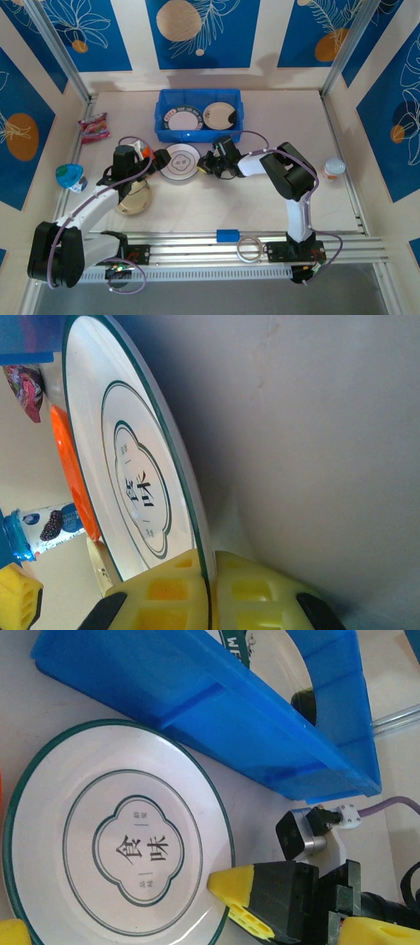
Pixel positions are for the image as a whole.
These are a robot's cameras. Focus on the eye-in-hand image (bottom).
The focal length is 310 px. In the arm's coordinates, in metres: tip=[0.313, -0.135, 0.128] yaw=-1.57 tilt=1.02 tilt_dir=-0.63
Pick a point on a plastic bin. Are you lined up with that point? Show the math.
Plastic bin: at (162, 685)
Spot straight below the gripper: (52, 927)
Gap right in the picture ≈ 0.036 m
Gap up in the picture ≈ 0.148 m
Picture right, in the arm's axes = (cos(yaw), sin(yaw)) = (cos(-1.57), sin(-1.57)) = (0.001, -1.000)
Picture up, in the arm's axes = (-sin(yaw), cos(yaw)) = (1.000, 0.001)
Move = gap right × picture right + gap up × picture up = 0.036 × (0.001, -1.000) + 0.148 × (1.000, 0.001) = (0.148, -0.036) m
New position = tip + move = (0.313, -0.135) + (0.148, -0.036) = (0.461, -0.171) m
Length of the move = √(0.148² + (-0.036)²) = 0.152 m
Lined up (within 0.02 m)? 0.152 ≥ 0.02, so no
